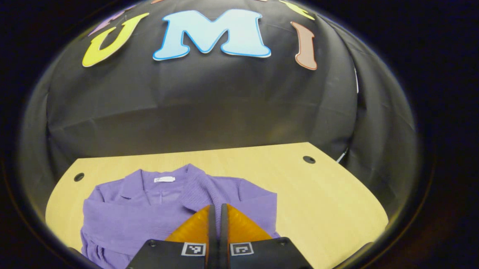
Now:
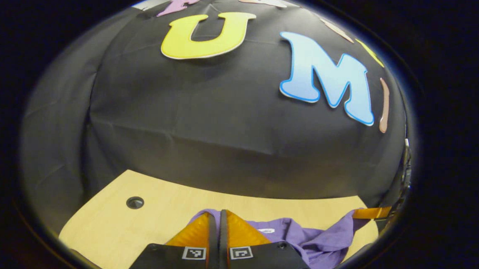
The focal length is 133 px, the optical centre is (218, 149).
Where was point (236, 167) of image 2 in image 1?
[138, 128]
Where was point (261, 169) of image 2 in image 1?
[156, 124]
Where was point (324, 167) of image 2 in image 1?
[224, 108]
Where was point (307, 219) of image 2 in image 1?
[222, 166]
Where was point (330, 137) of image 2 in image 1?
[216, 77]
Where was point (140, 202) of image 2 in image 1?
[82, 176]
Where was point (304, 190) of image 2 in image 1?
[215, 137]
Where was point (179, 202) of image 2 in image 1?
[106, 168]
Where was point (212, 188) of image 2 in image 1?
[131, 153]
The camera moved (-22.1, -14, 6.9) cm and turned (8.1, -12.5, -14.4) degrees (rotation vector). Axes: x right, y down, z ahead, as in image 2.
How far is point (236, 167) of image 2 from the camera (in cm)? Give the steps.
Match in image 1: (138, 128)
Lens distortion: too large to triangulate
Depth ≈ 39.3 cm
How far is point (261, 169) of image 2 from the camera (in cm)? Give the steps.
Match in image 1: (156, 124)
Lens distortion: too large to triangulate
Depth ≈ 38.2 cm
